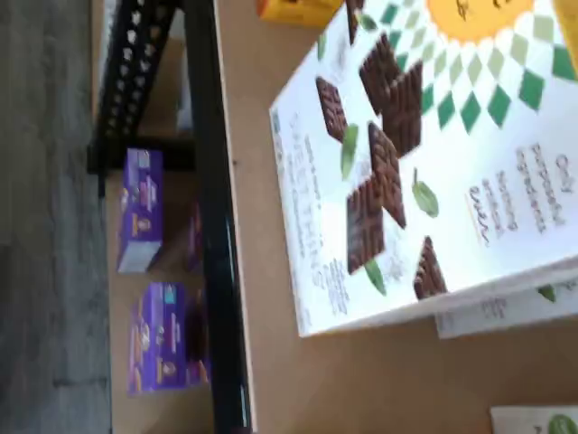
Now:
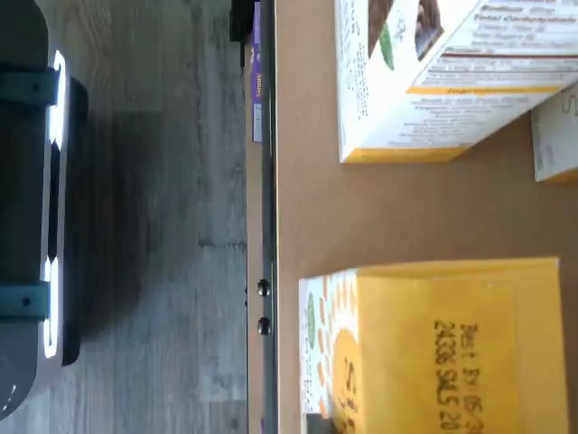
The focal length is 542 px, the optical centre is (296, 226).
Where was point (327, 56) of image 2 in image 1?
[281, 249]
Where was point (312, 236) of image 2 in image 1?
[285, 405]
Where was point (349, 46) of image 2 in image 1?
[315, 253]
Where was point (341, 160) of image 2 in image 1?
[303, 335]
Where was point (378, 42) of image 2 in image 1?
[363, 268]
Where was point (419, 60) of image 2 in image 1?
[418, 299]
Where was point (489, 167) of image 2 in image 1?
[407, 331]
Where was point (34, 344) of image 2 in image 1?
out of view
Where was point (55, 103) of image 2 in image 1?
out of view
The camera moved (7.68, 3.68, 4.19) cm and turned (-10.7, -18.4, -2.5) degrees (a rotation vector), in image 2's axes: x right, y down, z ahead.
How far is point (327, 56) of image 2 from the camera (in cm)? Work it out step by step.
Match in image 1: (281, 249)
Lens distortion: small
Without the rotation = (281, 249) rotated by (10.7, 18.4, 2.5) degrees = (462, 148)
Shift in x = 462 - 327 = 135 px
Pixels from centre = 462 - 296 = 166 px
Depth = (focal length · move right - pixels from centre · move ahead) / shift = (542 · 7.68 - 166 · 4.19) / 135 = (4162.56 - 695.54) / 135 = 3467.02 / 135 = 25.7 cm
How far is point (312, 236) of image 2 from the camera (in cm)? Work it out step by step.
Match in image 1: (285, 405)
Lens distortion: small
Without the rotation = (285, 405) rotated by (10.7, 18.4, 2.5) degrees = (455, 306)
Shift in x = 455 - 312 = 143 px
Pixels from centre = 455 - 296 = 159 px
Depth = (focal length · move right - pixels from centre · move ahead) / shift = (542 · 7.68 - 159 · 4.19) / 143 = (4162.56 - 666.21) / 143 = 3496.35 / 143 = 24.4 cm
